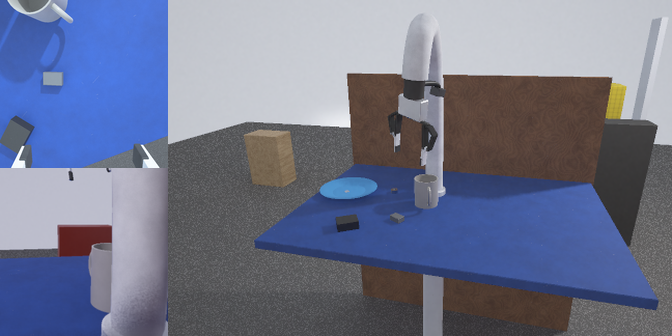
[request] Could you estimate how far the block located at [53, 78] is from the camera? No need to be exact.
[reply] 408 mm
[request] How far are the mug located at [38, 4] and the block located at [53, 78] from each other? No need to be exact.
[reply] 159 mm
[request] Tell me how far into the scene the mug located at [38, 4] sits, measured from the camera. No need to be exact.
[reply] 398 mm
